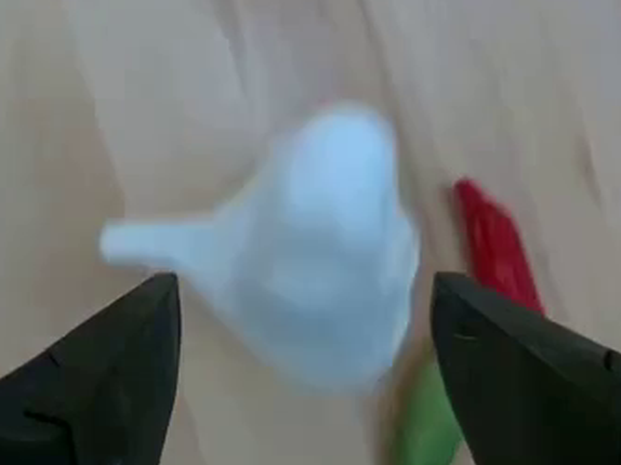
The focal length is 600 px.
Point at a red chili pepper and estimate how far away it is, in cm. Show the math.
Location: (501, 270)
Edges: (471, 256), (519, 241)
Size in the image = √((519 - 471)² + (256 - 241)²) = 50 px
Real size ≈ 1.4 cm
Depth = focal length × real size / size in the image = 600 × 1.4 / 50 = 16.8 cm
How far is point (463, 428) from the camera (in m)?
0.093
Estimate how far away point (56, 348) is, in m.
0.074
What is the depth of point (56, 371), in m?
0.068
